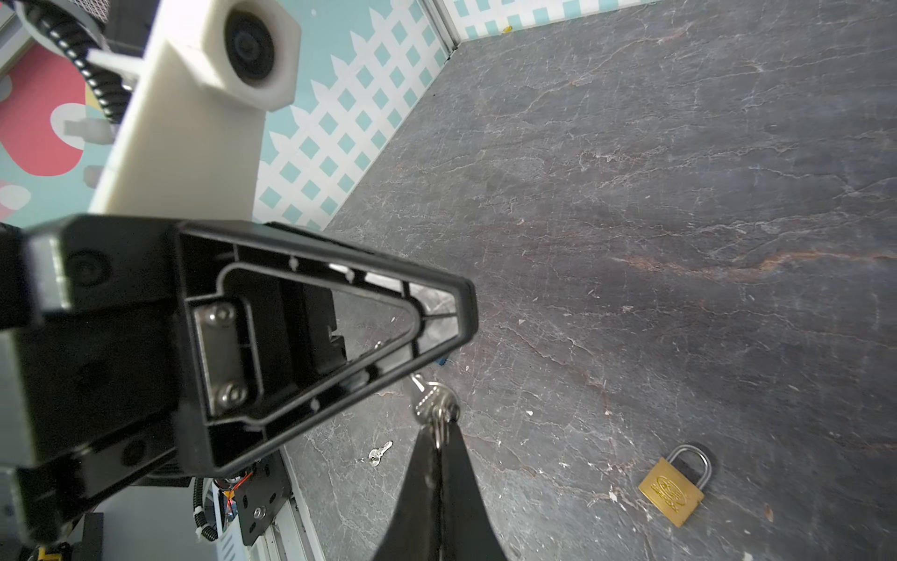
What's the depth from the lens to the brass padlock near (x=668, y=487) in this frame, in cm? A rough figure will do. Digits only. 19
